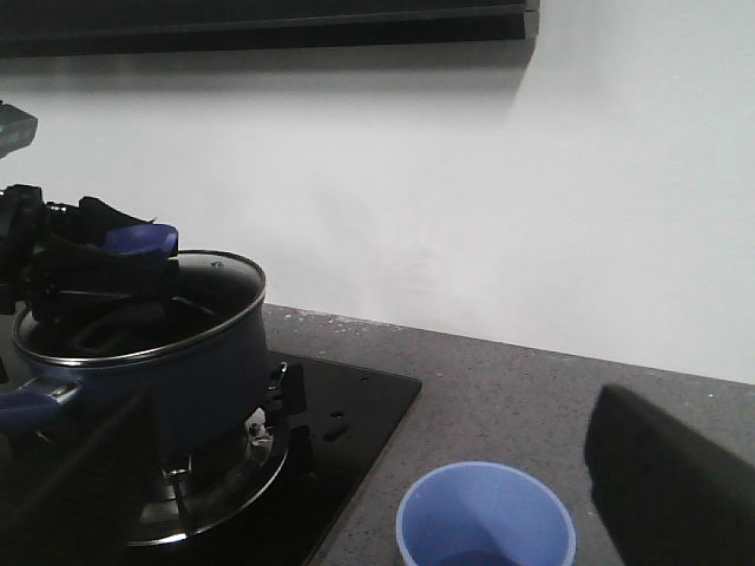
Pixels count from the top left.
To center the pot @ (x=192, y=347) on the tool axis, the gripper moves 12 centimetres left and 10 centimetres down.
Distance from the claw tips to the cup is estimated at 23 centimetres.
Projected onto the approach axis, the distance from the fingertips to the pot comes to 22 centimetres.
